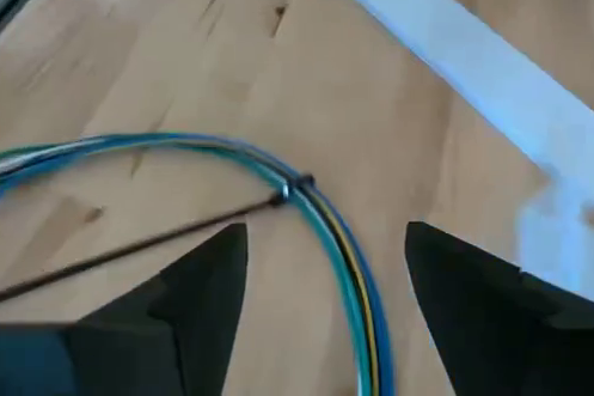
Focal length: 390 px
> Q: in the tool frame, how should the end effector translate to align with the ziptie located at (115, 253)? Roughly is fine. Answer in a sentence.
The gripper is lined up with the ziptie located at (115, 253) once it moves 4 inches to the left and 2 inches down.
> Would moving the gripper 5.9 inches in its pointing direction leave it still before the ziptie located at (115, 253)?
Nope
